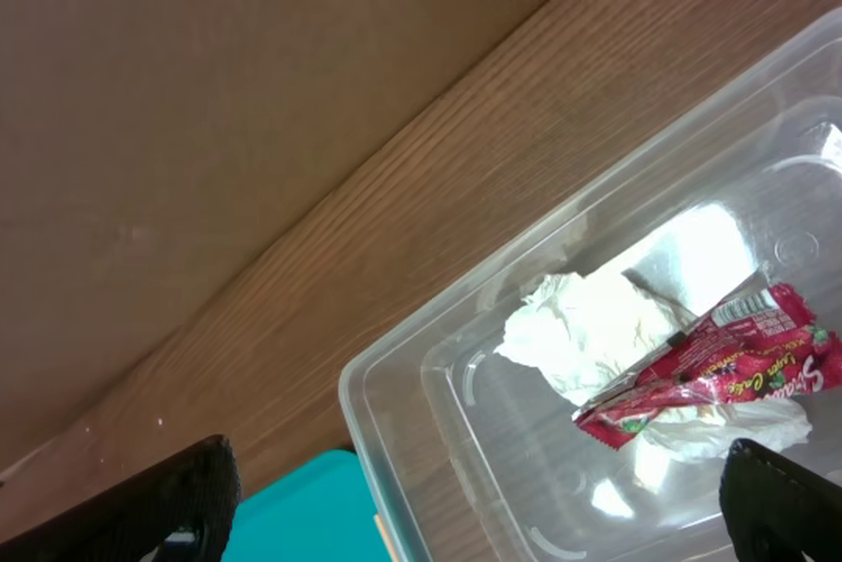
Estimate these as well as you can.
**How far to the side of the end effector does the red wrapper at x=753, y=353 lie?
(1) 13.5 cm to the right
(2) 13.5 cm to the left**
1

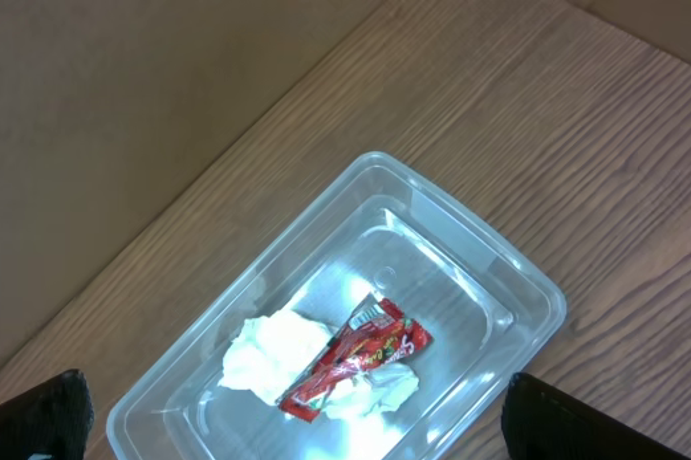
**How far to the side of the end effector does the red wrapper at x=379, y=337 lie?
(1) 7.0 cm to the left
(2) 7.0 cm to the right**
2

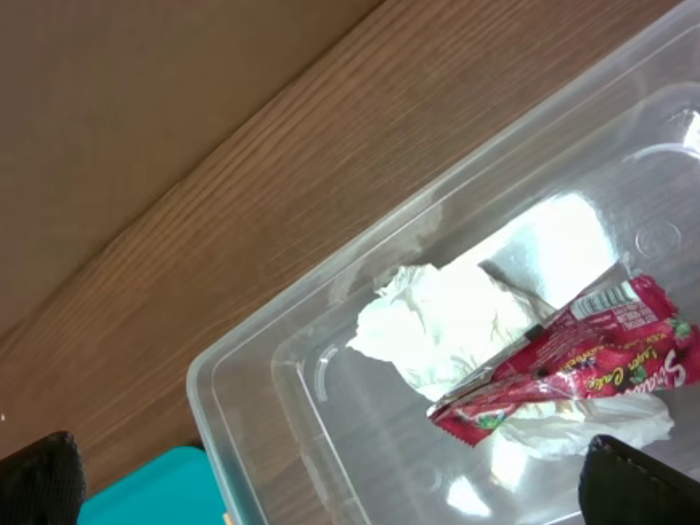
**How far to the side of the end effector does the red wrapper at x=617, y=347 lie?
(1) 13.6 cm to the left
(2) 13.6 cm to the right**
2

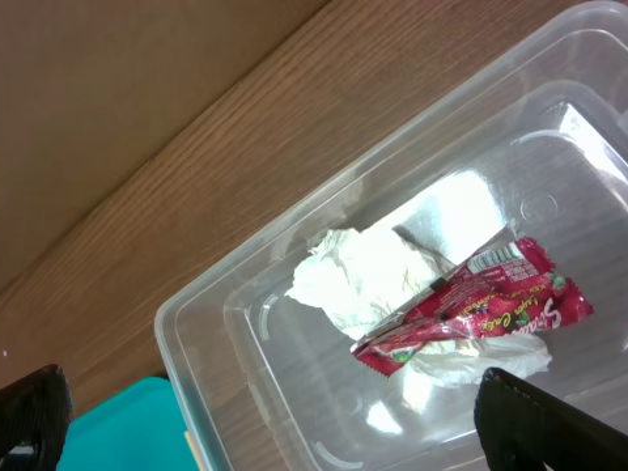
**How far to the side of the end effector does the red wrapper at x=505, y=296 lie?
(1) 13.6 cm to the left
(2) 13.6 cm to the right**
2

